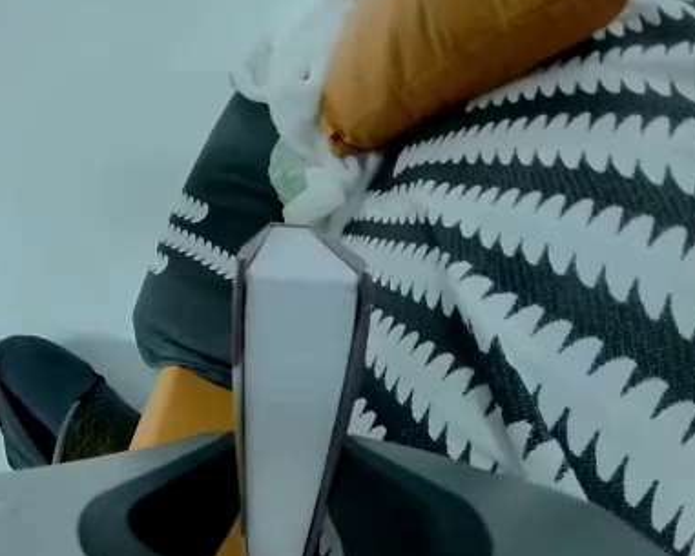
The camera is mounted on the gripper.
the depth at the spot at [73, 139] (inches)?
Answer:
About 14.8 in
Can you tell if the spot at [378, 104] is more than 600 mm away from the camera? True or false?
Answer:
False
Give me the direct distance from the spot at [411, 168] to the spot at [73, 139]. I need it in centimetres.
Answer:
About 65.0 cm
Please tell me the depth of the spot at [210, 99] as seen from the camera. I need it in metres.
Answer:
About 0.469 m
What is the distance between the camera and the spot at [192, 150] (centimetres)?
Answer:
About 47.7 cm
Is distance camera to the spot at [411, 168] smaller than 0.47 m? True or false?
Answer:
True
